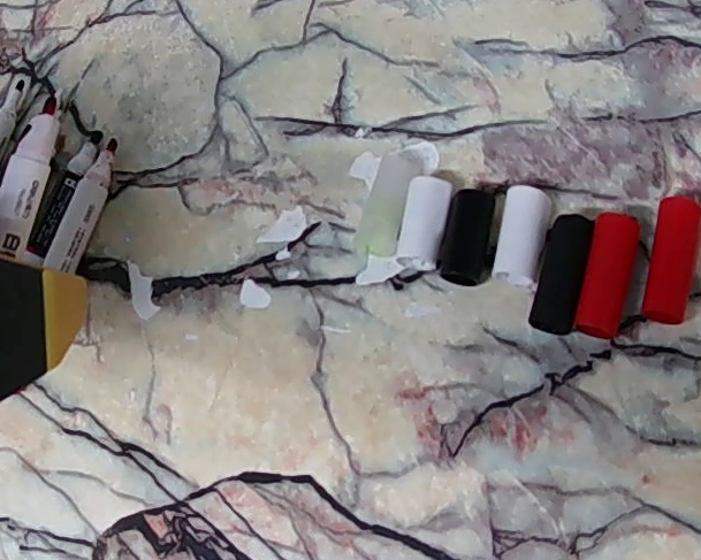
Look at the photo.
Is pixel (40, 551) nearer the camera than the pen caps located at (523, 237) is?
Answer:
No.
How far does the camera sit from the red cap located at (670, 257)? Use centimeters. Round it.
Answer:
The depth is 23 centimeters.
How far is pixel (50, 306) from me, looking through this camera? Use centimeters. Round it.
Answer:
24 centimeters.
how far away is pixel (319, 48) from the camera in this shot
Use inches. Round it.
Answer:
Around 13 inches.
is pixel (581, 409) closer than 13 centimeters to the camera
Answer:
No.
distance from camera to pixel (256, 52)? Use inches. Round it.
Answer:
Approximately 14 inches.
